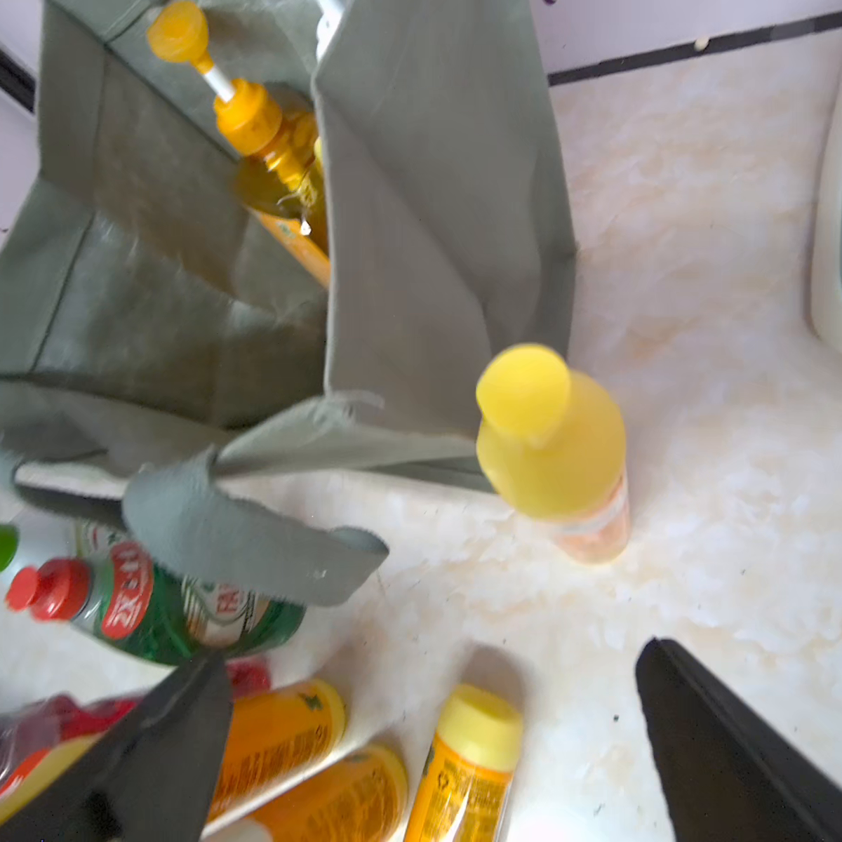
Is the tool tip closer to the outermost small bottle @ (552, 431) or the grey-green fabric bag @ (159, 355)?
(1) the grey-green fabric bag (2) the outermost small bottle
(2) the outermost small bottle
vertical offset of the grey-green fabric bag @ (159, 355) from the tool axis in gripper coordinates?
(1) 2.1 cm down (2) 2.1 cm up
(1) 2.1 cm down
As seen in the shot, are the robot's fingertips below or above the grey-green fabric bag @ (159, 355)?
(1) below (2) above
(1) below
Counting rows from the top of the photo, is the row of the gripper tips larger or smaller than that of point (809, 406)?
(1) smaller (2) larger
(2) larger
